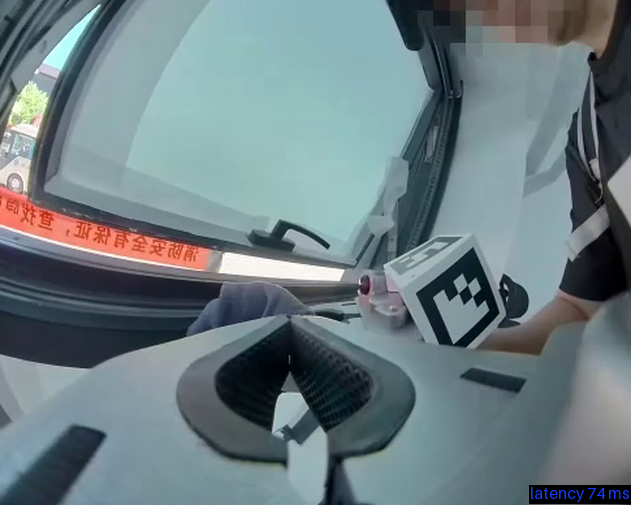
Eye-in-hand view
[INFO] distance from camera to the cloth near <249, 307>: 14.4 cm
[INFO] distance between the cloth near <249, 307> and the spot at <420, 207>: 63.4 cm
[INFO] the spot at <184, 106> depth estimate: 18.5 cm
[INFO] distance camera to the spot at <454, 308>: 10.8 cm
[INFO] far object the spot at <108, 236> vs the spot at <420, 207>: the spot at <420, 207>
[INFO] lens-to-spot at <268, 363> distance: 9.1 cm
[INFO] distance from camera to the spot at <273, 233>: 39.3 cm
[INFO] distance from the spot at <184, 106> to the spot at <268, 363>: 30.9 cm
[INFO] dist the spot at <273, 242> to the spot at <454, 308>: 33.4 cm
